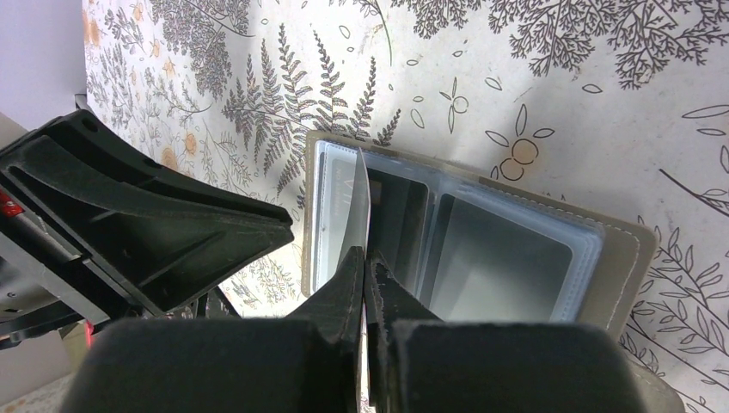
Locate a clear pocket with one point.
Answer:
(508, 259)

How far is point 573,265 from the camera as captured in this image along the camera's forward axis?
11.8 cm

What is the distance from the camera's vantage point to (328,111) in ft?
0.642

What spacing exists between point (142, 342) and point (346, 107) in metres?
0.167

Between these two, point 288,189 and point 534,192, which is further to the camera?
point 288,189

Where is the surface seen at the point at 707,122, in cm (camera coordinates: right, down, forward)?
(9.3, -2.4, 10.1)

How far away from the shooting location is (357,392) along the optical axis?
0.061 m

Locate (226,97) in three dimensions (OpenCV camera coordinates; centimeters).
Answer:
(-9.9, -7.9, 26.0)

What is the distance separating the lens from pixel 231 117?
0.854 feet

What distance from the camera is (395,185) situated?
0.540 feet

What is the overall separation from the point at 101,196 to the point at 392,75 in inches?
5.36

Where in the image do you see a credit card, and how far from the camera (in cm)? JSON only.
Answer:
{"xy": [361, 194], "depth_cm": 17.2}

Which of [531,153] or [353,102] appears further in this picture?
[353,102]

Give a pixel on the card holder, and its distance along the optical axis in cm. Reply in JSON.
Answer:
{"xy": [622, 259], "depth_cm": 11.5}

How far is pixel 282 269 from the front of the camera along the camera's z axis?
0.254 meters

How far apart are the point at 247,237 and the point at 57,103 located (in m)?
0.502

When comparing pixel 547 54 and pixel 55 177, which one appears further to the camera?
pixel 55 177

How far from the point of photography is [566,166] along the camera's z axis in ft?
0.413

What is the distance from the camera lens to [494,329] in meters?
0.033

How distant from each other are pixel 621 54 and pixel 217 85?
0.797 feet
